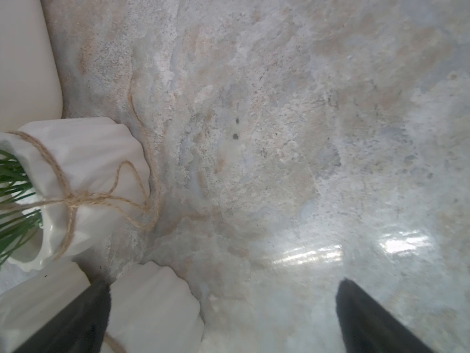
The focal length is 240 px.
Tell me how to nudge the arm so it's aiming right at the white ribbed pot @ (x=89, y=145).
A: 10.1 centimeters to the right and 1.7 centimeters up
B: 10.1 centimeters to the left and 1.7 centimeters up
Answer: B
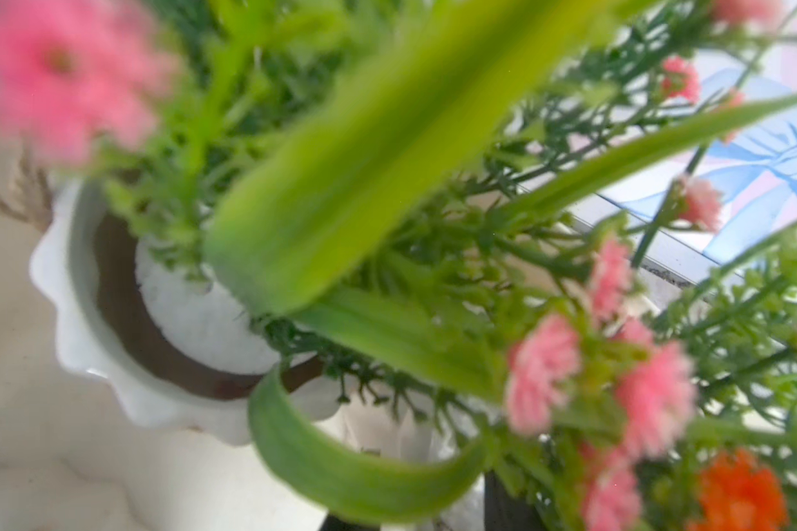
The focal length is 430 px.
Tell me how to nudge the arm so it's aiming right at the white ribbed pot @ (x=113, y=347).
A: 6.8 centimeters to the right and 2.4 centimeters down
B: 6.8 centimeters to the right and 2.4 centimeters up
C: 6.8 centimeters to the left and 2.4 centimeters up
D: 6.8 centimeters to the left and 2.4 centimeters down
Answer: C
